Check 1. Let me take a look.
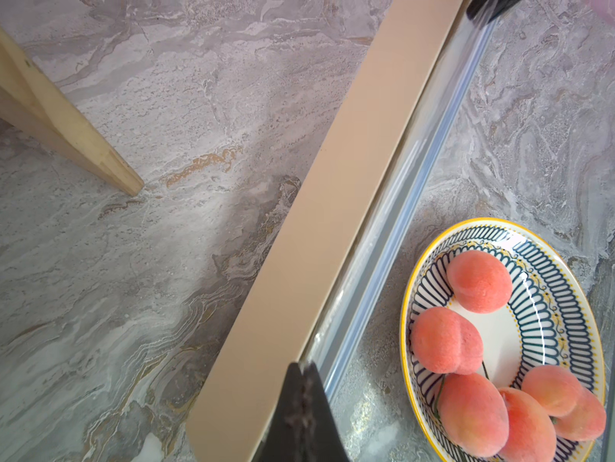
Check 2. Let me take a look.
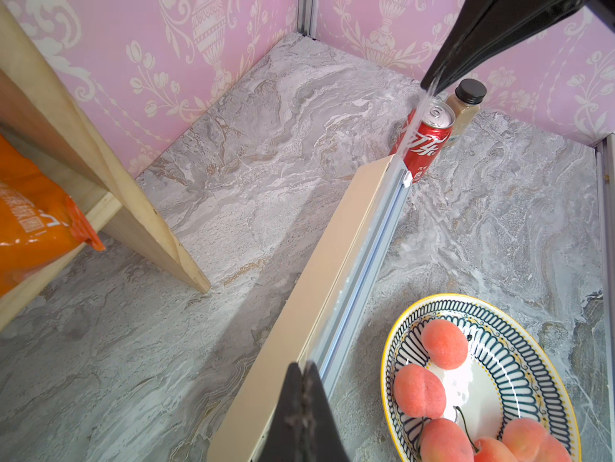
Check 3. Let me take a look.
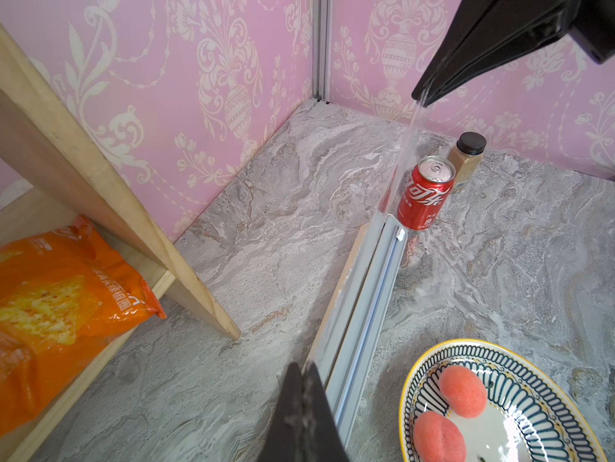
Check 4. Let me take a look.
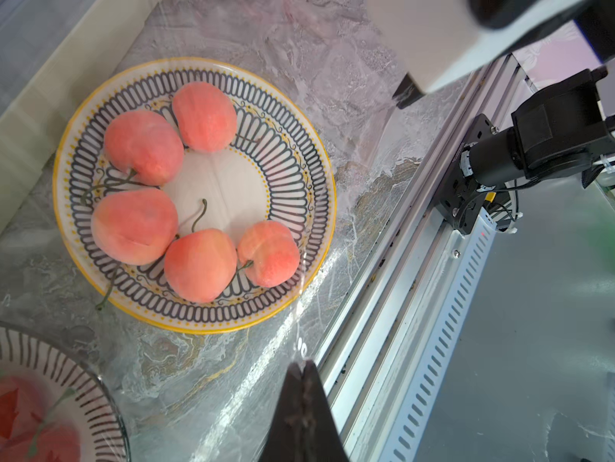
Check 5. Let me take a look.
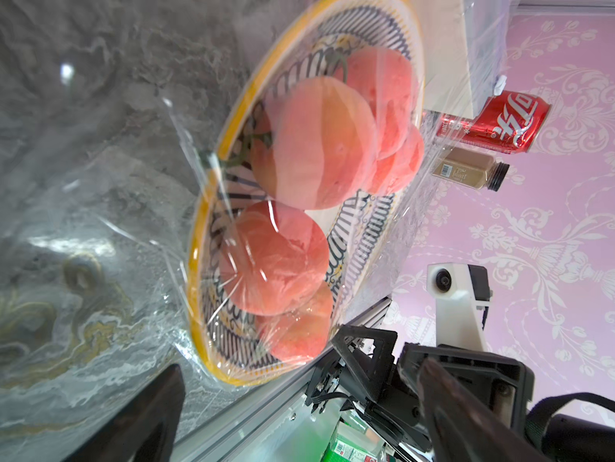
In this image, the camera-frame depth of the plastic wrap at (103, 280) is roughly 9 cm.
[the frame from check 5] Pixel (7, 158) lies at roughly 6 cm from the camera.
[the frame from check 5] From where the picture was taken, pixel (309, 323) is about 13 cm away.
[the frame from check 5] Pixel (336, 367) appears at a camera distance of 41 cm.
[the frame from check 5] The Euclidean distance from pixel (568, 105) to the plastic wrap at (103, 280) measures 83 cm.
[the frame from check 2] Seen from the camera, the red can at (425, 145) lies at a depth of 37 cm.
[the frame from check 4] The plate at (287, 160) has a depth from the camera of 26 cm.
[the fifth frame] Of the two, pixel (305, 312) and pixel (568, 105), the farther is pixel (568, 105).
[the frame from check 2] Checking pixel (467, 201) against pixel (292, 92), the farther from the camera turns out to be pixel (292, 92).
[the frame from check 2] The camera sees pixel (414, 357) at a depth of 32 cm.
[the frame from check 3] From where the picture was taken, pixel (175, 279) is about 22 cm away.
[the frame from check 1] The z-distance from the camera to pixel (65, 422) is 17 cm.
